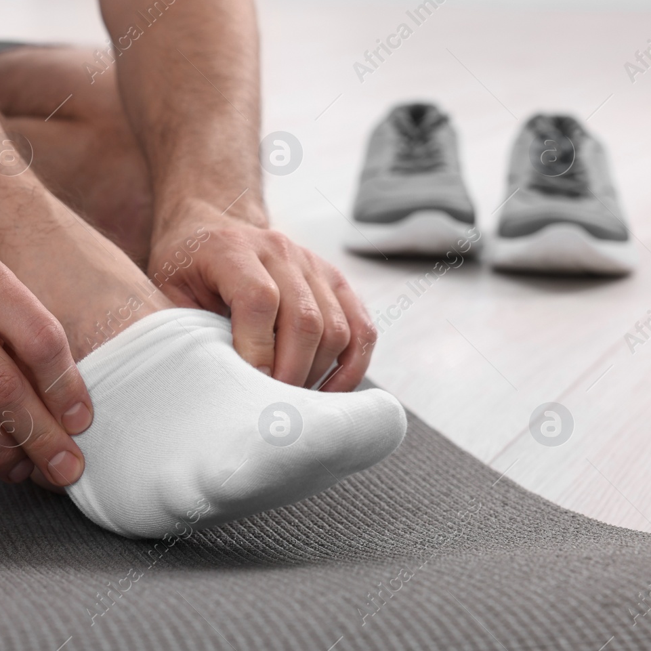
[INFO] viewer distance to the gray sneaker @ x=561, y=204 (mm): 1253
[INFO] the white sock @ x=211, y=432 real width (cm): 9.9
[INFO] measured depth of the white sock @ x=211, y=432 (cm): 71.3
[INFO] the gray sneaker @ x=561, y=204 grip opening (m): 0.098
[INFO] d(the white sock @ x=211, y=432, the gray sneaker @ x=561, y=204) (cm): 63.8
